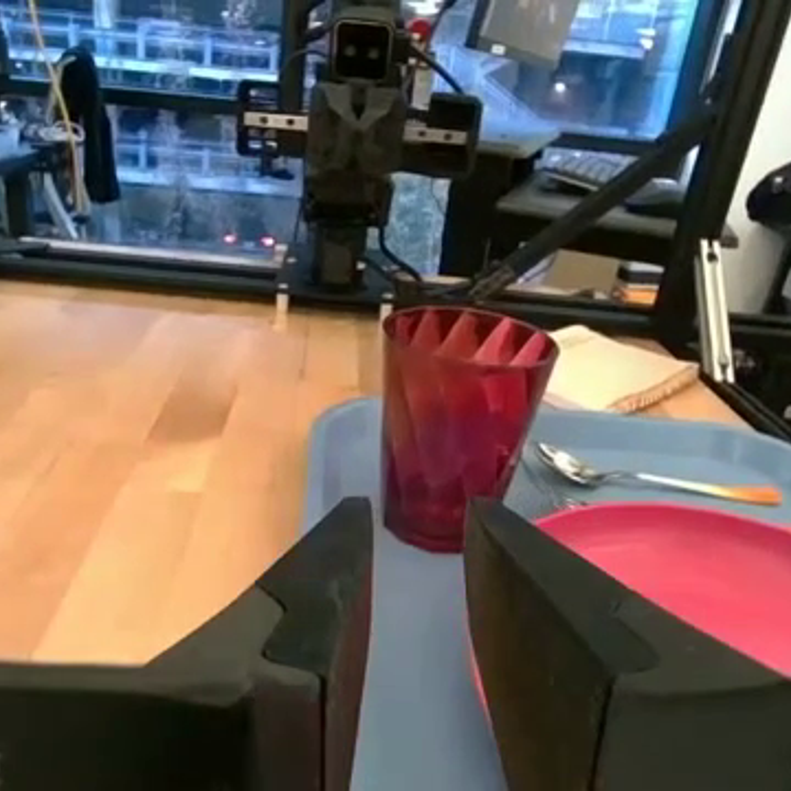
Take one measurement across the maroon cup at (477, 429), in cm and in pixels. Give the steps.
True size ≈ 7.4 cm
Opposite edges: (383, 429), (528, 429)
Size in pixels = 528 − 383 = 145 px
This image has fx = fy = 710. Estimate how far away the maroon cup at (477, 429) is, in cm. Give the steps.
Distance = focal length × true size ÷ size in pixels = 710 × 7.4 ÷ 145 = 36.2 cm
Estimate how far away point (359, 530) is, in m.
0.091
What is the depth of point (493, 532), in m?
0.090
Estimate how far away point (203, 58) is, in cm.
314.4
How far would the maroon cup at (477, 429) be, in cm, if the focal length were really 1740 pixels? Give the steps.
Distance = focal length × true size ÷ size in pixels = 1740 × 7.4 ÷ 145 = 88.8 cm
